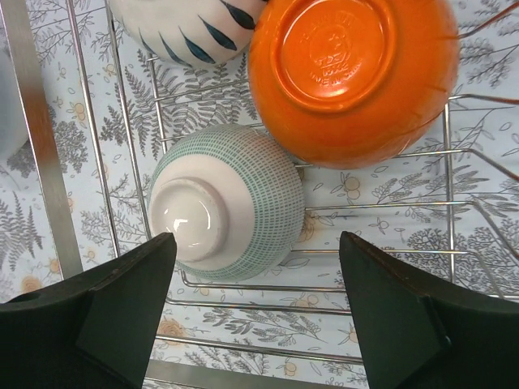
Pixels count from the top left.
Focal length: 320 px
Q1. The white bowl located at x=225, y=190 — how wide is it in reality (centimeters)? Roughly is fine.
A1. Around 9 cm, I'd say.

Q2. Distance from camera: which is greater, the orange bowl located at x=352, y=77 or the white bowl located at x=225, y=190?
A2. The white bowl, it's more distant.

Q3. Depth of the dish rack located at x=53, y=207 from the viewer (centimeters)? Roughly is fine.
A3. Depth: 18 cm.

